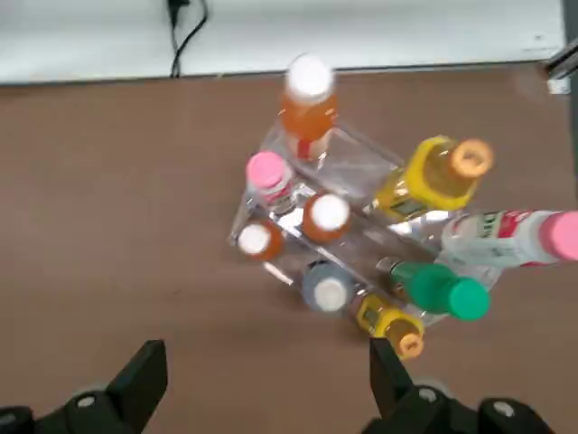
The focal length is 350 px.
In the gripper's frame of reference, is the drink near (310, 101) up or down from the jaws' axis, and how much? up 5.4 in
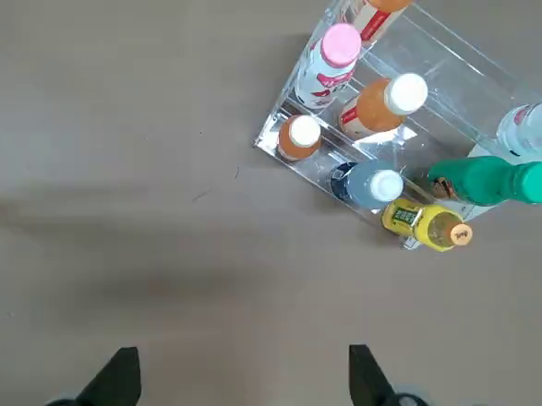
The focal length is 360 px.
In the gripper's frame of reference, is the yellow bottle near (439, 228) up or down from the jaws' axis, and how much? up 0.3 in
